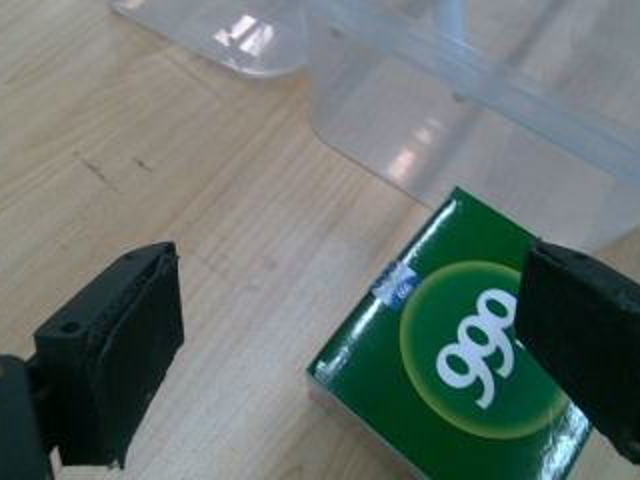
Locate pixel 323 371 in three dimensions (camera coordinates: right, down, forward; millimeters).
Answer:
(1, 40, 133)

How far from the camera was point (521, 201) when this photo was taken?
205mm

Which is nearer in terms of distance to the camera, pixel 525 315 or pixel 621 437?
pixel 621 437

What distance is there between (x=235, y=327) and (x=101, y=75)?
199mm

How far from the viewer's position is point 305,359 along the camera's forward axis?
0.694 ft

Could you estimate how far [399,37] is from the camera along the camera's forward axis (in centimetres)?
16.8

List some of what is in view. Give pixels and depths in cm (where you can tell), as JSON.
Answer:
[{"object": "carton", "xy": [439, 369], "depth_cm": 13.4}, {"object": "clear case", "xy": [499, 111]}]

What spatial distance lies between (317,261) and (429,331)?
0.335ft

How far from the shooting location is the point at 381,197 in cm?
25.0

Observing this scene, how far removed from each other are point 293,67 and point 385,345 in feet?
0.694

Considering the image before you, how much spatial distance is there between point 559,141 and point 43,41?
0.332 metres

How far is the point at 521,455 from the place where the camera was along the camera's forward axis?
0.410 feet

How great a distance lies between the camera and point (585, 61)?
0.962 feet

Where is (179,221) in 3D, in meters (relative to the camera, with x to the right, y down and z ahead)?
(-0.079, -0.011, 0.241)

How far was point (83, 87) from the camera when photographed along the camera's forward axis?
0.922ft

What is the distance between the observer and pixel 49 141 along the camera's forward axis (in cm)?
26.3

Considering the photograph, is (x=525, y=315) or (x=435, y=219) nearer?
(x=525, y=315)
